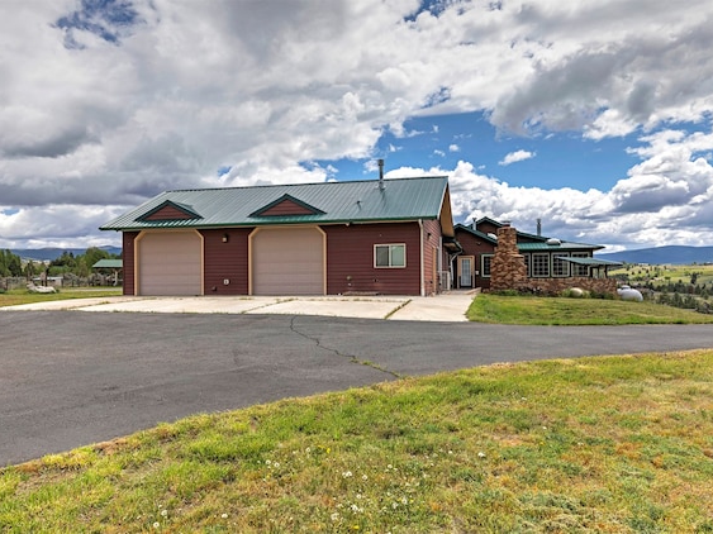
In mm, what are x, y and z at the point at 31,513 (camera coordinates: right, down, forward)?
(-1941, 1470, 2923)

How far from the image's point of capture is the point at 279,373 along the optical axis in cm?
649

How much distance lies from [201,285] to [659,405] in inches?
709

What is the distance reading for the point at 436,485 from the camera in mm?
3227

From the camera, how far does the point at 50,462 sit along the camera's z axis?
3.62 m

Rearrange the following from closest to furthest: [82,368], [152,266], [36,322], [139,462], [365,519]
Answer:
[365,519]
[139,462]
[82,368]
[36,322]
[152,266]

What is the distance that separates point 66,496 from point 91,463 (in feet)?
1.72

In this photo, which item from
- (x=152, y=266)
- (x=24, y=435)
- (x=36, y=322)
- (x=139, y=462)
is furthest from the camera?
(x=152, y=266)

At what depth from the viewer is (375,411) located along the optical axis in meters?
4.67

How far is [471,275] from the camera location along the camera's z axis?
2902 cm

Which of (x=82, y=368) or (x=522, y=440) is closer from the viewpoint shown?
(x=522, y=440)

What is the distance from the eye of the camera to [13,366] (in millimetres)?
7182

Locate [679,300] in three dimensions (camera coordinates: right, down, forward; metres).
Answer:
(16.47, 1.71, 24.77)

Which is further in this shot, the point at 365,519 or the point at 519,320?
the point at 519,320

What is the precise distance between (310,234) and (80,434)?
1547 centimetres

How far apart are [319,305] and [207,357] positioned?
756 centimetres

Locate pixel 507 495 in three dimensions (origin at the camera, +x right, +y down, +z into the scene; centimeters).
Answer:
(95, 145, 308)

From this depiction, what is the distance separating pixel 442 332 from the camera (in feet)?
33.6

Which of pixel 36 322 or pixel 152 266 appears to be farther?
pixel 152 266

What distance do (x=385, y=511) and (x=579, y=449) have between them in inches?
71.3

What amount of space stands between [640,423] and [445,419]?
1.75 metres

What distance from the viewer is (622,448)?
3824 mm

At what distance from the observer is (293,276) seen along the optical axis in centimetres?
1961
